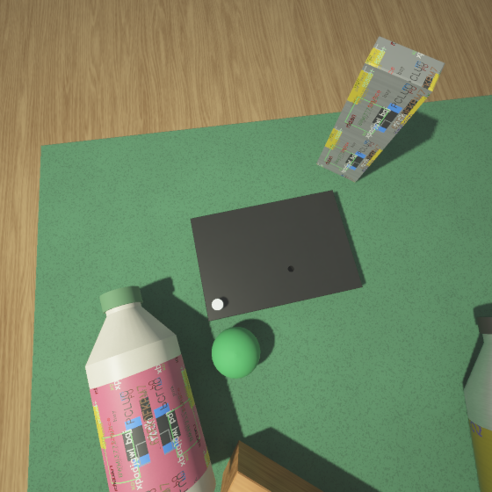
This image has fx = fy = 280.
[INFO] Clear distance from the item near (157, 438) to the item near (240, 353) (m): 0.022 m
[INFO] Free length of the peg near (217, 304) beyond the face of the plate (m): 0.008 m
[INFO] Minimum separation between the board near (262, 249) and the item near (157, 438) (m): 0.028 m
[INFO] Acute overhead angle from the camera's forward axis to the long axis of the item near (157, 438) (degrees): 21°
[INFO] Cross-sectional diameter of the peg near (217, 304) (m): 0.009 m
